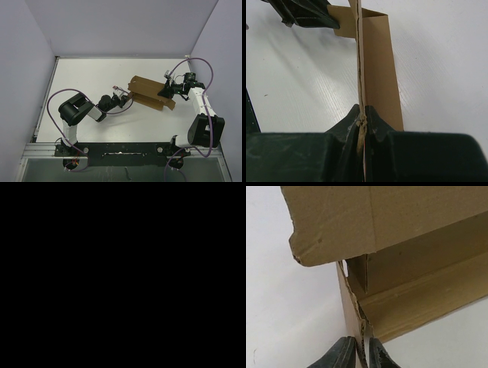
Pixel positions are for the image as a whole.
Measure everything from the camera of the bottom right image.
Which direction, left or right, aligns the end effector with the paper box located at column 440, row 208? right
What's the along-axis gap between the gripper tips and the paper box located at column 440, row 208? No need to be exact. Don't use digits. sixty-one millimetres
